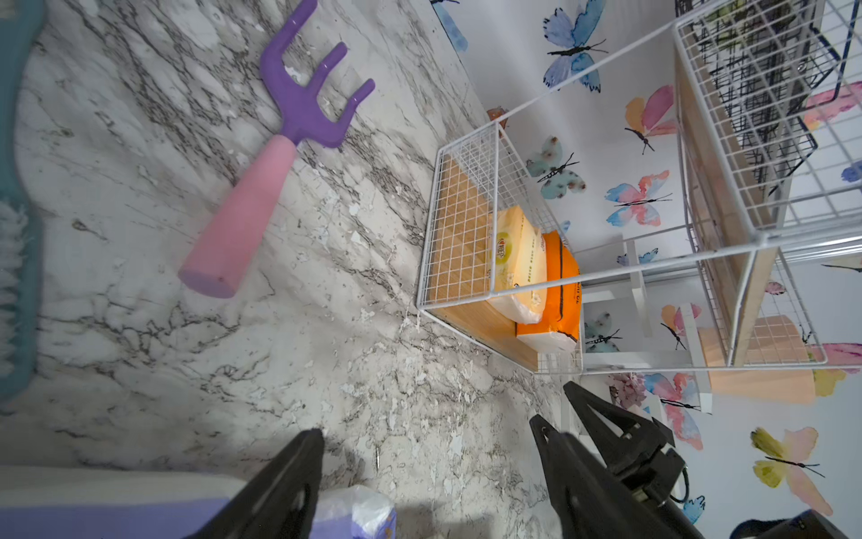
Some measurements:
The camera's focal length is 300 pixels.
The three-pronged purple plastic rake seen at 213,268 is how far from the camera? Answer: About 14.7 cm
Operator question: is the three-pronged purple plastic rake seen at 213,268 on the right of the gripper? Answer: No
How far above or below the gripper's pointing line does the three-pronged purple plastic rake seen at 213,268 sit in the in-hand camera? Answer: Up: 2.4 cm
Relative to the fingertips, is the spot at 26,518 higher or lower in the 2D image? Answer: Lower
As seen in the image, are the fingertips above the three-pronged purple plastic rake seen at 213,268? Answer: No
